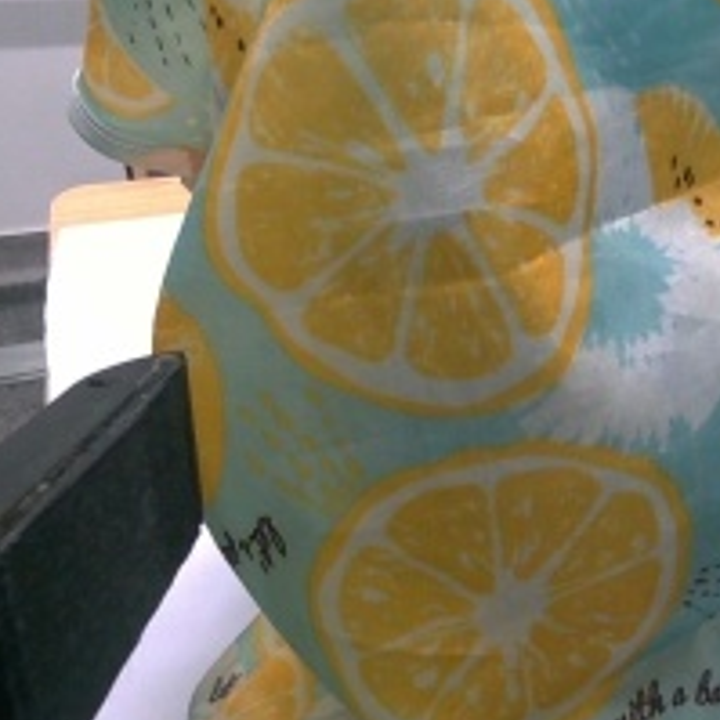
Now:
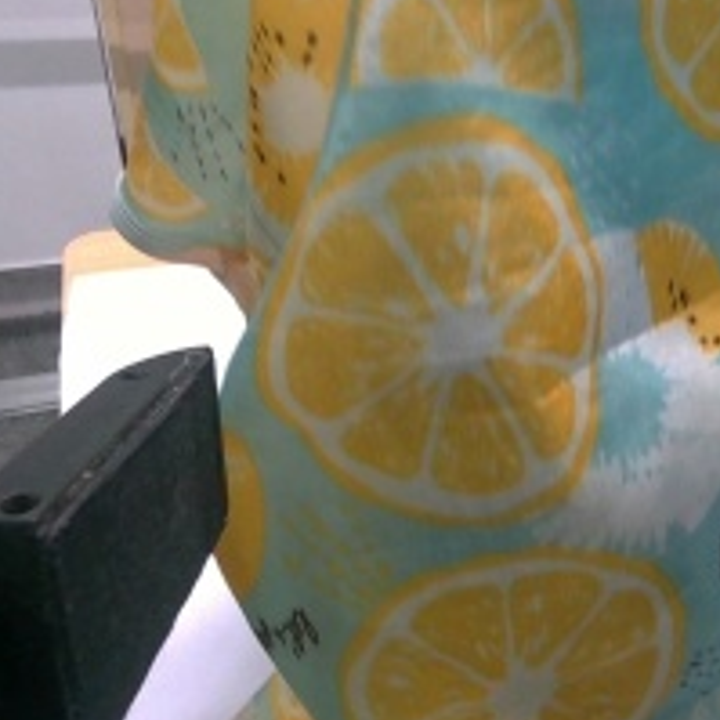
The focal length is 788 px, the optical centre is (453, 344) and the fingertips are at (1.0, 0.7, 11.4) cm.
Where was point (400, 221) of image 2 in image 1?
[363, 45]
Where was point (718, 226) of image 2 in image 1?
out of view
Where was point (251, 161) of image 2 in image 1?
[211, 33]
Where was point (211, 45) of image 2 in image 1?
out of view
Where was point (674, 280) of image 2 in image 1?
[678, 155]
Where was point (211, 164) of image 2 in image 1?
[172, 47]
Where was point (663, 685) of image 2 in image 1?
[666, 603]
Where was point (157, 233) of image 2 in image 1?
[119, 132]
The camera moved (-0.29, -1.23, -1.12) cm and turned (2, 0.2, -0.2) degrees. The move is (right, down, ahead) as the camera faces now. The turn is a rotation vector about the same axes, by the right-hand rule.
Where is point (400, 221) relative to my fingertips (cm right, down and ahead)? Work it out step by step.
In image 1: (363, 45)
Lens distortion: small
Without the rotation = (363, 45) rotated by (-2, -0.2, 0.2) degrees = (362, 76)
Shift in y = 76 - 221 = -145 px
Pixels from centre = 76 - 344 = -268 px
Depth = (focal length × move down - pixels from centre × move ahead) / shift = (788 × (-1.23) - (-268) × (-1.12)) / (-145) = (-969.24 - 300.16) / (-145) = -1269.4 / (-145) = 8.8 cm
Right of the camera = (x - centre x) × depth / focal length = (400 - 453) × 8.8 / 788 = -0.6 cm
Down from the camera = (y - centre y) × depth / focal length = (221 - 344) × 8.8 / 788 = -1.4 cm
From the fingertips = (right, down, depth) - fingertips = (-0.6, -1.4, 8.8) - (1.0, 0.7, 11.4) = (-1.6, -2.1, -2.6) cm
Is that point where the fingertips would close? no
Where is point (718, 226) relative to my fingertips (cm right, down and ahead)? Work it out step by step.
In image 1: out of view, so can't triangulate
Depth ≈ 12.6 cm
Right of the camera = (x - centre x) × depth / focal length = (718 - 453) × 12.6 / 788 = 4.2 cm
Down from the camera = (y - centre y) × depth / focal length = (226 - 344) × 12.6 / 788 = -1.9 cm
From the fingertips = (right, down, depth) - fingertips = (4.2, -1.9, 12.6) - (1.0, 0.7, 11.4) = (3.2, -2.6, 1.2) cm
Is that point where the fingertips would close? no
